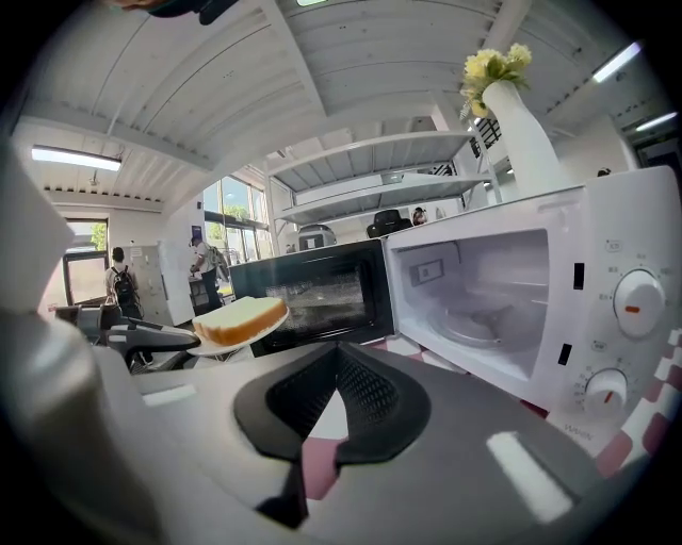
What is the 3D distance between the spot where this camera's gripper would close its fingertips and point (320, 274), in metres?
0.24

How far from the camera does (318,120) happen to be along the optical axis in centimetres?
159.1

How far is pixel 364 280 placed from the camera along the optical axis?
0.36 meters

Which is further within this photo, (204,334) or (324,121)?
(324,121)

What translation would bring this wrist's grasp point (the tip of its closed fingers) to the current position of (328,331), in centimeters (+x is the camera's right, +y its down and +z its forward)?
(-1.6, 10.4, 24.4)

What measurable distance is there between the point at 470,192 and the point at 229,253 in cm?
553.6

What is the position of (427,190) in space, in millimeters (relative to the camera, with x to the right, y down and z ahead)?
(744, -612, 1170)

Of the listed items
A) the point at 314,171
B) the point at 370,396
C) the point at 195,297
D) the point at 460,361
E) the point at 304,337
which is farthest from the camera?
the point at 195,297

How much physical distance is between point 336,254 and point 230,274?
0.763 ft

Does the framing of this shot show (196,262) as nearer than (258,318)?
No

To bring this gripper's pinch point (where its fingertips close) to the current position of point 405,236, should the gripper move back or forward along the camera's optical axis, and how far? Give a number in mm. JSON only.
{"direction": "forward", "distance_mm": 178}

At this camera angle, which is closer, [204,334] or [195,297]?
[204,334]

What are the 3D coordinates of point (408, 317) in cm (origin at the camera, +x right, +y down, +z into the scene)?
(16.1, 12.5, 34.2)

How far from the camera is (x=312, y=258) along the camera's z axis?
1.091 ft

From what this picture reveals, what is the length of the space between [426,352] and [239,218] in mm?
5956

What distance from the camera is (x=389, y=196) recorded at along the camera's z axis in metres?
1.25

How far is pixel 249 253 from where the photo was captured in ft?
16.91

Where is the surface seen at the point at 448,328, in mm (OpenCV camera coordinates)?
(211, 125, 261)

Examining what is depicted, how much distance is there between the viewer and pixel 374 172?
162.2 centimetres

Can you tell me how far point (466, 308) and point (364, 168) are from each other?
5.307ft

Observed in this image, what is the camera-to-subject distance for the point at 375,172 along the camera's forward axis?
5.331ft

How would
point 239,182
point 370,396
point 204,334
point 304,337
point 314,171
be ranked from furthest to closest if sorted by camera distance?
point 239,182, point 314,171, point 304,337, point 204,334, point 370,396

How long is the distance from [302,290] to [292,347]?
136 millimetres

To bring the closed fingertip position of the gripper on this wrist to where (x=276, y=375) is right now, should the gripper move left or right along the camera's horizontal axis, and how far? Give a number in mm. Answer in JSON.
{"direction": "left", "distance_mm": 22}

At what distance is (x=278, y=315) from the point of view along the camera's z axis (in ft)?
0.63

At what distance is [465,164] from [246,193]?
6236mm

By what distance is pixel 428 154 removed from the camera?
1291 millimetres
